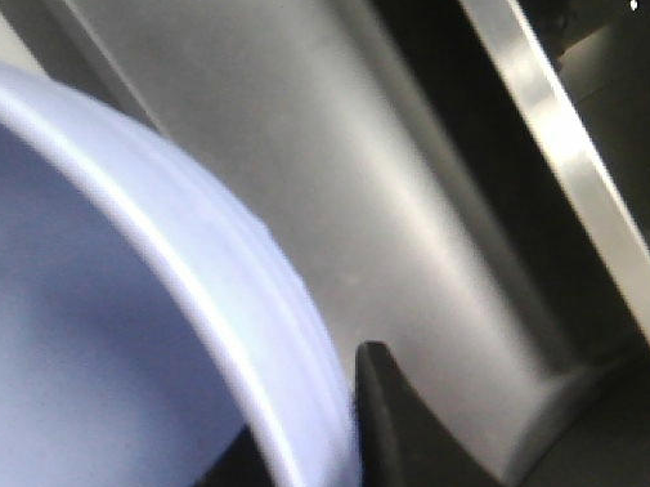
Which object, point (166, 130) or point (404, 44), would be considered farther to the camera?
point (404, 44)

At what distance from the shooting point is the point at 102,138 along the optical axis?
0.255 ft

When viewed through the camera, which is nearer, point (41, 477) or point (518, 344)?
point (41, 477)

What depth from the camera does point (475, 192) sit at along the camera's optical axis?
0.915ft

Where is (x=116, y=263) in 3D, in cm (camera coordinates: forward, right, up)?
(14.5, -4.7, -0.4)

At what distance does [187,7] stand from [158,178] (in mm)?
159

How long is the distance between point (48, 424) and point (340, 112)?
0.498ft

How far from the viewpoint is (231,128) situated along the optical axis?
0.228 metres

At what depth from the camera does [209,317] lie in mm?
68

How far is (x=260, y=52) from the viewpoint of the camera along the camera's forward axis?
232mm

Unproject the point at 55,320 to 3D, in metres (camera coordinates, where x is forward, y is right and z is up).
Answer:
(0.153, -0.064, -0.018)

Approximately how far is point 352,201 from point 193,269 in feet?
0.610

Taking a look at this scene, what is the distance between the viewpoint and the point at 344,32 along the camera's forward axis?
9.78 inches

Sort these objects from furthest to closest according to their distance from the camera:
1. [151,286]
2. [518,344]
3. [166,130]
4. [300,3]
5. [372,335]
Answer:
[518,344] → [372,335] → [300,3] → [166,130] → [151,286]

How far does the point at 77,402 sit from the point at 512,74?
17.0 cm

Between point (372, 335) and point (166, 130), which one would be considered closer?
point (166, 130)

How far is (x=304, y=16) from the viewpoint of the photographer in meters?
0.240

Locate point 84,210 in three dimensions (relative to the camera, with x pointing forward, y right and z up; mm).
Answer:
(138, -52, 7)

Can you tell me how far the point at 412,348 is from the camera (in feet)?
0.880

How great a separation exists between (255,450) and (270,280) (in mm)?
23

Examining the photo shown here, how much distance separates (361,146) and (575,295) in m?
0.125

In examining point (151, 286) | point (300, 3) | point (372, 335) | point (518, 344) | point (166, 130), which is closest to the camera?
point (151, 286)

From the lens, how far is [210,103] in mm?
224
